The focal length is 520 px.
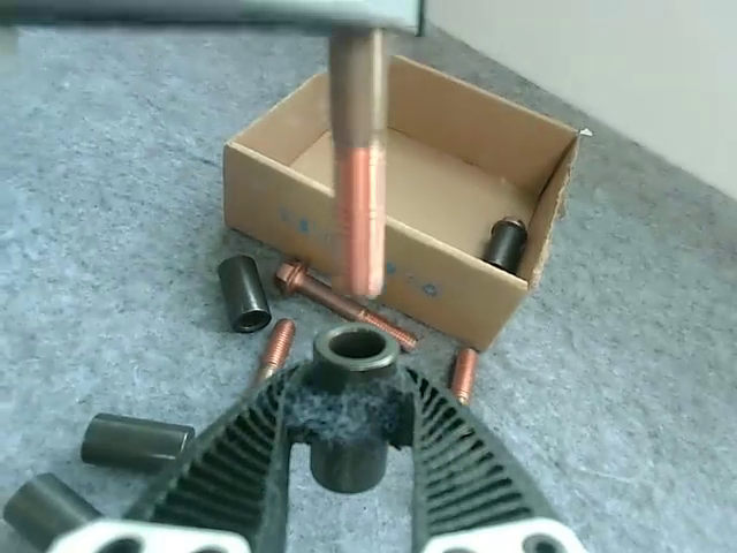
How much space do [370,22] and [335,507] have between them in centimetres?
17.4

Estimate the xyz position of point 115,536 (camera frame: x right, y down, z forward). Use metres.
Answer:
(-0.036, 0.035, 0.070)

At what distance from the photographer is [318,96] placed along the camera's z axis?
0.315 metres

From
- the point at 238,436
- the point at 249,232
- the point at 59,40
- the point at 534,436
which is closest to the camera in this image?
the point at 238,436

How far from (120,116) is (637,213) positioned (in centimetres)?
35.1

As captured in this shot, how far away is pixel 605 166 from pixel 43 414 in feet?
1.280

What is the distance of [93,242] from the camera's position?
257 mm

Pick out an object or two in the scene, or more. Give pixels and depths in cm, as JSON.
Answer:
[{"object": "sleeve", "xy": [349, 451], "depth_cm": 10.6}]

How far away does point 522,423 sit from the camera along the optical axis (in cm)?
23.9

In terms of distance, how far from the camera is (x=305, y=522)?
0.193 m

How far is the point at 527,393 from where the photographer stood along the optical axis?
0.250 metres

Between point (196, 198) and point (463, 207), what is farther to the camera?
point (463, 207)

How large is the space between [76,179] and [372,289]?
0.252 meters

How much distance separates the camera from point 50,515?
0.542 feet

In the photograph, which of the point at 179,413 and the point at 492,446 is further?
the point at 179,413

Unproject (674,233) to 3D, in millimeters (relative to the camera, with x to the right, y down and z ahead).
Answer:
(203, -30, 363)

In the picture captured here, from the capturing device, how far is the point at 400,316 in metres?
0.265

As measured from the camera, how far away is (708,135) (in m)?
0.403
